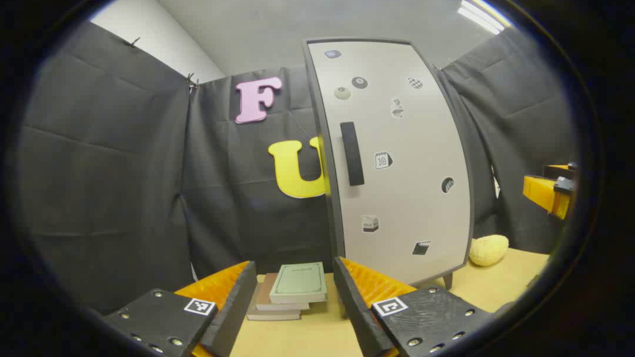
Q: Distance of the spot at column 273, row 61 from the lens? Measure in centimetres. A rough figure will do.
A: 215
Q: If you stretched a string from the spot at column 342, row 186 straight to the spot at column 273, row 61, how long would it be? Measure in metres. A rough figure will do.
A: 2.66
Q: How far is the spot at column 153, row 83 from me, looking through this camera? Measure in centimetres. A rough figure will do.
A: 60
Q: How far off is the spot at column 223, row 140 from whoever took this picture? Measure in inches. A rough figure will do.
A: 37
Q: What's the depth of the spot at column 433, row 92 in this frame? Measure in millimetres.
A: 444
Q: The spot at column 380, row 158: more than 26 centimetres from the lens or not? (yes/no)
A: yes
